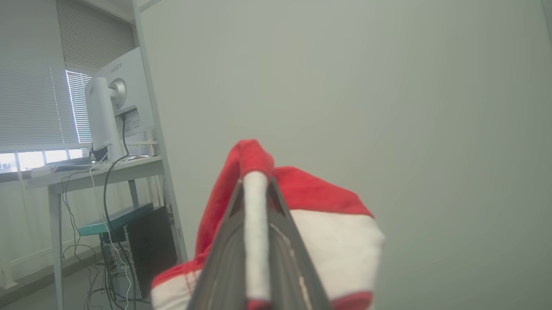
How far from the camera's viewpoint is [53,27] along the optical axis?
2.214 meters

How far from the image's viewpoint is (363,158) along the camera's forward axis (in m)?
0.570

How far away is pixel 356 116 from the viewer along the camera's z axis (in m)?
0.570

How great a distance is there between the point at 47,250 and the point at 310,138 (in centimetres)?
254.8

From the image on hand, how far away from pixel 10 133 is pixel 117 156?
1735 millimetres

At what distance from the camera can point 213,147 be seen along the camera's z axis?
2.310 ft

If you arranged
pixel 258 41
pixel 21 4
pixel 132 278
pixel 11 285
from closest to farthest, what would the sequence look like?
1. pixel 258 41
2. pixel 132 278
3. pixel 11 285
4. pixel 21 4

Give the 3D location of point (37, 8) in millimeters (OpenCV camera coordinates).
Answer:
(-2283, -1416, 2077)

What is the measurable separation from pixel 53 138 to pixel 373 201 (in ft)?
9.177

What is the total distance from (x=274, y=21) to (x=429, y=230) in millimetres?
611

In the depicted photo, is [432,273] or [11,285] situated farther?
[11,285]

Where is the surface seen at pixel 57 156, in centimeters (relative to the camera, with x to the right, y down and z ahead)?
(-201.8, 1.1, 204.5)

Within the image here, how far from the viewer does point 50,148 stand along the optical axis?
2014mm

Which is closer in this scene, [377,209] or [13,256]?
[377,209]

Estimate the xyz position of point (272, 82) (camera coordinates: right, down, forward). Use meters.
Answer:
(-0.009, -0.189, 0.631)

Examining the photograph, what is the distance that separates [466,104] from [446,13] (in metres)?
0.188

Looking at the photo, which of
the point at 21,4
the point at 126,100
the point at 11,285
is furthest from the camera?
the point at 21,4

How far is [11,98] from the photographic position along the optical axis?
181.6cm

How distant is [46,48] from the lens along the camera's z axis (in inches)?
83.87

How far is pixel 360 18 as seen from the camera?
55.2 cm

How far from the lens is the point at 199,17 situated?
68.3cm

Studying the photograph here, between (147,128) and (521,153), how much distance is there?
1.140 meters
